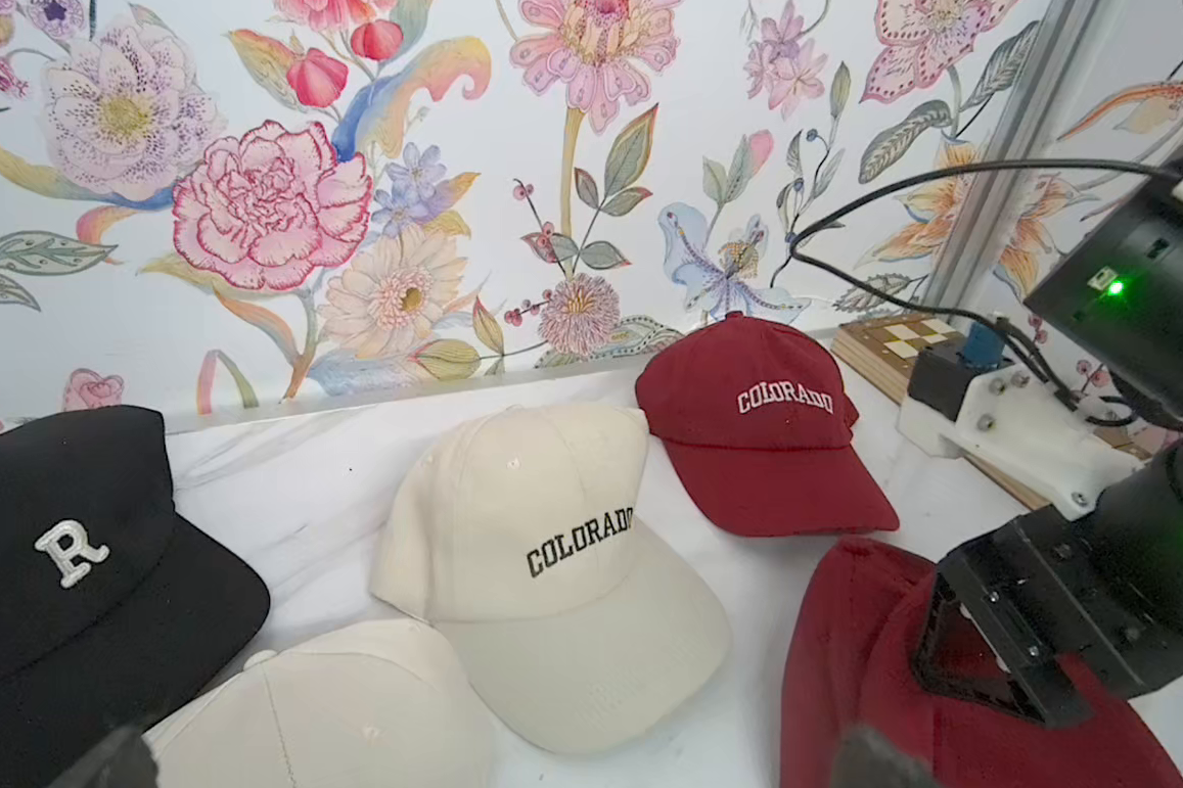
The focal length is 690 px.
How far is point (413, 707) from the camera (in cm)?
28.9
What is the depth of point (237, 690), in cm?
28.4
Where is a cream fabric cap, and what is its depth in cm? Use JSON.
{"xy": [584, 628], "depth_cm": 41.7}
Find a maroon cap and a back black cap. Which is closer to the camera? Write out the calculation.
Maroon cap: at (741, 398), depth ≈ 55.3 cm
Back black cap: at (46, 610), depth ≈ 37.9 cm
Depths: 37.9 < 55.3
Closer: back black cap
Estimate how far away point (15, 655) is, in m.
0.37
